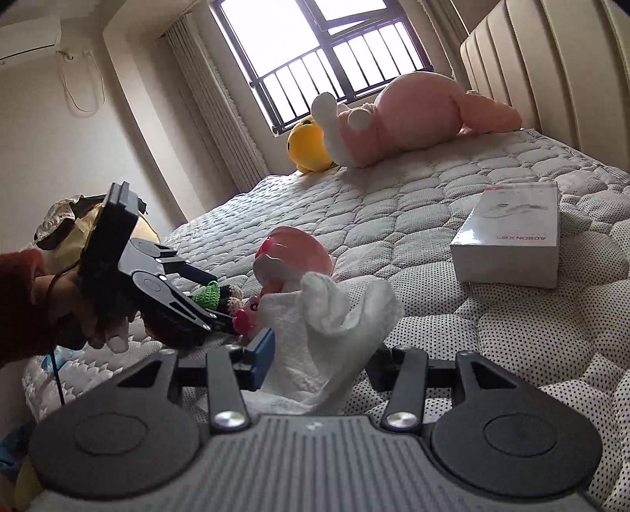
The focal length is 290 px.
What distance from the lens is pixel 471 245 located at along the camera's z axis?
178mm

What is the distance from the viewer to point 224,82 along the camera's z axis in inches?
79.70

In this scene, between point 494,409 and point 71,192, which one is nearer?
point 494,409

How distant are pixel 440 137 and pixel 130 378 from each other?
734mm

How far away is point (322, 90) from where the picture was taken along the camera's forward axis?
77.07 inches

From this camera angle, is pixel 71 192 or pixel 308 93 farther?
pixel 308 93

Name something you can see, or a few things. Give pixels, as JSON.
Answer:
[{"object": "white cloth", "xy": [335, 327]}]

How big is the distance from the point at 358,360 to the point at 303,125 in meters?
0.961

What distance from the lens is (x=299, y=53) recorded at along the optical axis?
184.4 cm

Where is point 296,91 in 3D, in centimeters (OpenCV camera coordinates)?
(-14.8, -135.5, 202.4)

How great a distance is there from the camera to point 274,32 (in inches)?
70.37

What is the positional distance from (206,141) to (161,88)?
64.6 centimetres

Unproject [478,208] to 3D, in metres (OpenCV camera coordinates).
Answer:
(0.140, -0.048, 0.221)

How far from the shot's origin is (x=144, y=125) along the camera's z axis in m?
1.651

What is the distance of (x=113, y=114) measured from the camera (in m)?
1.479

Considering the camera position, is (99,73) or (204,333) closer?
(204,333)

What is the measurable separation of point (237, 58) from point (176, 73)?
1.919 feet

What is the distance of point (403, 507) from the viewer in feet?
0.110
